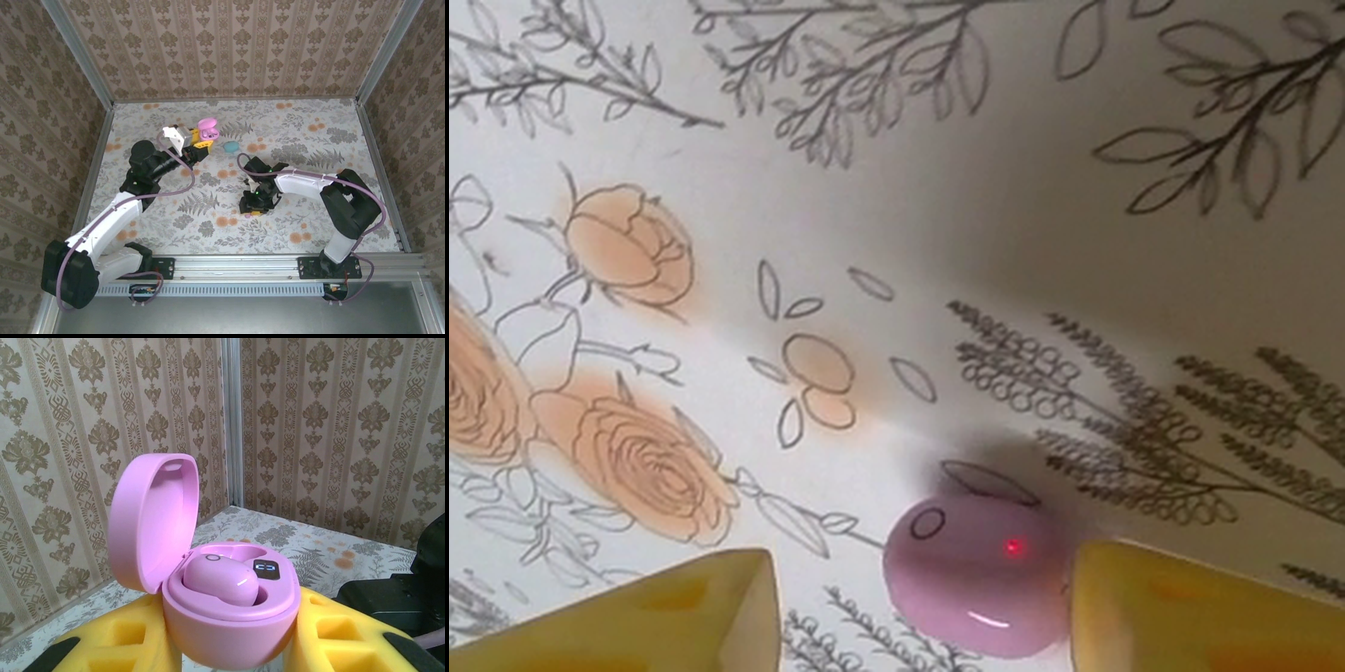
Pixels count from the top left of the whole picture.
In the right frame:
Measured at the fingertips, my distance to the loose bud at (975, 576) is 0.6 cm.
